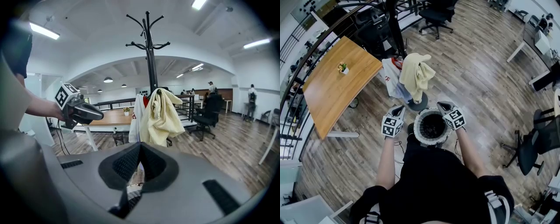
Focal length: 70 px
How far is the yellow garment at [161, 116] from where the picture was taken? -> The depth is 0.28 m.
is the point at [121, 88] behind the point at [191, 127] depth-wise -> yep
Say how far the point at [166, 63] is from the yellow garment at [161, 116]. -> They're about 5.45 m apart.
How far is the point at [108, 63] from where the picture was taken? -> Somewhere near 1.57 m.
